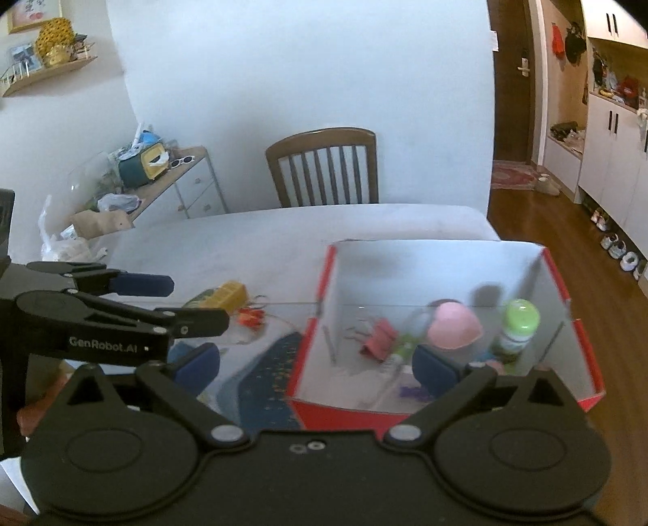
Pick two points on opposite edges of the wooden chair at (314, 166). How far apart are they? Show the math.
Actual size ≈ 45.2 cm
Opposite edges: (268, 169), (377, 164)
Apparent size = sqrt((377 - 268)^2 + (169 - 164)^2) = 109 px
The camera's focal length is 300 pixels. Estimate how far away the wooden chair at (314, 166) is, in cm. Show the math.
Distance = focal length * actual size / apparent size = 300 * 45.2 / 109 = 124.4 cm
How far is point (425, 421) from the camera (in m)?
0.061
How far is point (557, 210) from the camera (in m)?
1.774
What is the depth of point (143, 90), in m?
1.063
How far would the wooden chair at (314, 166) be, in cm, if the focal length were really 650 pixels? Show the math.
Distance = focal length * actual size / apparent size = 650 * 45.2 / 109 = 269.5 cm
